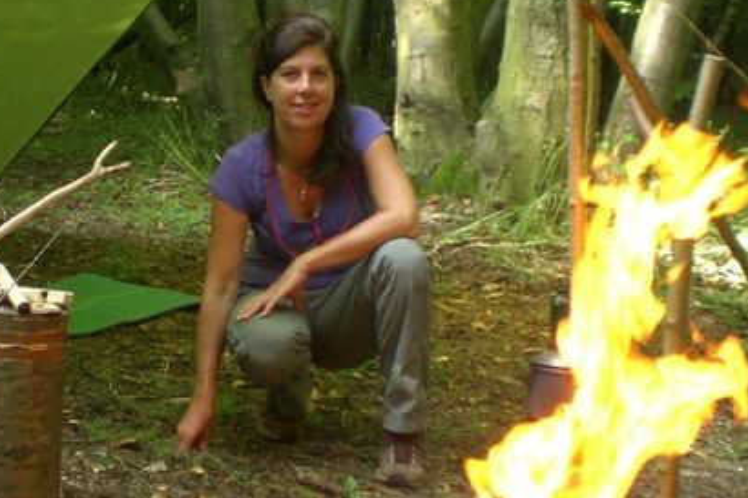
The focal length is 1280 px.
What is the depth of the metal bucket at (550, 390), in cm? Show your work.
Edges: (548, 351), (548, 416)
Physical size ≈ 15.4 cm
Size in the image = 416 − 351 = 65 px
Depth = focal length × physical size ÷ size in the image = 1280 × 15.4 ÷ 65 = 303.3 cm
